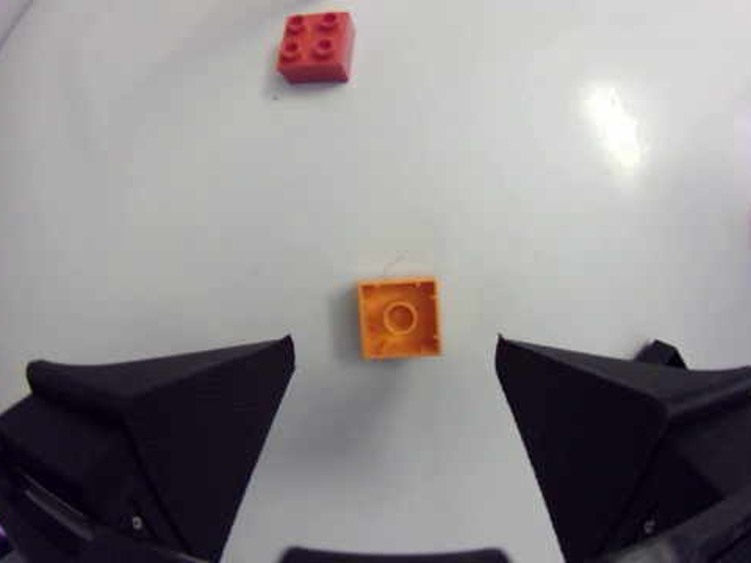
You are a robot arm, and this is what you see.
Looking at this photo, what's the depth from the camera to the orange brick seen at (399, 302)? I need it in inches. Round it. It's 5 inches away.
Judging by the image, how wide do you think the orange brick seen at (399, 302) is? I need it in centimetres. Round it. The orange brick seen at (399, 302): about 3 centimetres.
